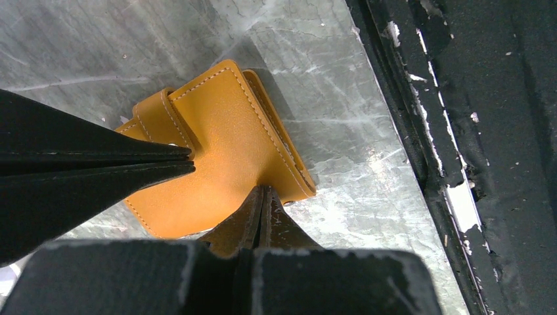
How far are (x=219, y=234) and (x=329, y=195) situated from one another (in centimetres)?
8.7

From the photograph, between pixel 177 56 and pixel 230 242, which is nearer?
pixel 230 242

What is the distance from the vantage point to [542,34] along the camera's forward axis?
104mm

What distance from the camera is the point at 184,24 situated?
0.432 feet

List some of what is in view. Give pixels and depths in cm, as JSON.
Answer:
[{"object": "card holder", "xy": [217, 150], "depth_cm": 13.9}]

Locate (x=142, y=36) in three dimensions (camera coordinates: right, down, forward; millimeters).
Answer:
(-67, -61, 139)

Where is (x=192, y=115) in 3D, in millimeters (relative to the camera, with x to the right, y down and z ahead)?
(-40, -21, 133)

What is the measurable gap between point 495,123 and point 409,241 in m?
0.07

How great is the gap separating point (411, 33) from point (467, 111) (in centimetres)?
4.2

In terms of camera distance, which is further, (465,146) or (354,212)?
(354,212)

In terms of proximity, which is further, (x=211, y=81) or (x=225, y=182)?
(x=225, y=182)

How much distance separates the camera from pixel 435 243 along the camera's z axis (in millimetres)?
157

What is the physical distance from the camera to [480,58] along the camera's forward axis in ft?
0.37

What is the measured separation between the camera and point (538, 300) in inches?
6.17

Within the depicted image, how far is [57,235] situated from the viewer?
8.4 cm

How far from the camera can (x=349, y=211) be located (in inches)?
6.28

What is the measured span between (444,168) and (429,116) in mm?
28

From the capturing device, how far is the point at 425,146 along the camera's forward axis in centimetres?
13.3
